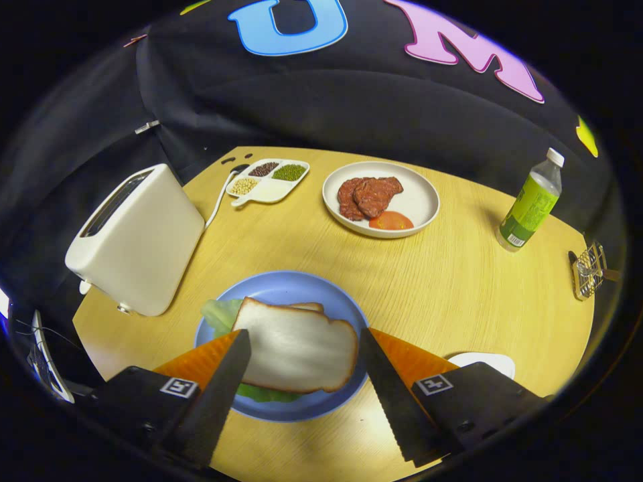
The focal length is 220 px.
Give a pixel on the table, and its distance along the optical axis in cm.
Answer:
(463, 288), 25.3 cm

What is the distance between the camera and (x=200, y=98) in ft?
1.71

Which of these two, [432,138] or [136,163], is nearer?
[432,138]

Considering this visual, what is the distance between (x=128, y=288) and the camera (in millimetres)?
191

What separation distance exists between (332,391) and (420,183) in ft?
1.34

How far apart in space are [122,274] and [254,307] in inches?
6.88

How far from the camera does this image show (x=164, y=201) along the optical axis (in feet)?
0.83

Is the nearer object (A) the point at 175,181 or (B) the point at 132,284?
(B) the point at 132,284

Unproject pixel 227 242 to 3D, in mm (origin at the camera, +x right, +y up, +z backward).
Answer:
(-159, -1, -348)

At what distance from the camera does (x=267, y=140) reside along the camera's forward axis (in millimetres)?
632

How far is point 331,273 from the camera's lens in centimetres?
29.2

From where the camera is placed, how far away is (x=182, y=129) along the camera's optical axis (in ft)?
2.13

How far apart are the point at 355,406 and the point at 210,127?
95.9 cm

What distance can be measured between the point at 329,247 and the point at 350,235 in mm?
40

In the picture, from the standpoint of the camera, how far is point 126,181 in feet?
0.81

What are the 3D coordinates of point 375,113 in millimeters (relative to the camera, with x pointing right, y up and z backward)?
(133, 349, -429)

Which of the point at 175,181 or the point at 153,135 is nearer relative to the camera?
the point at 175,181

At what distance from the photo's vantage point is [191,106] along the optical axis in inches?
22.15

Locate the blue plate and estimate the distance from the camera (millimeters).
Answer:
(282, 284), 267 millimeters
